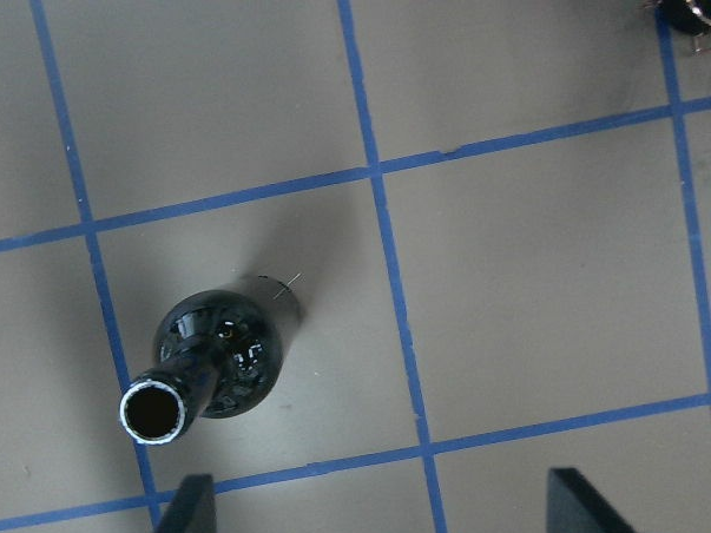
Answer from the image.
the wine at (211, 366) ahead of fingertips along the approach axis = 10.1 centimeters
the wine at (211, 366) side relative to gripper (left/right) = left
up/down move to align with the wine at (211, 366) (tool frame) = up: 1.0 centimeters
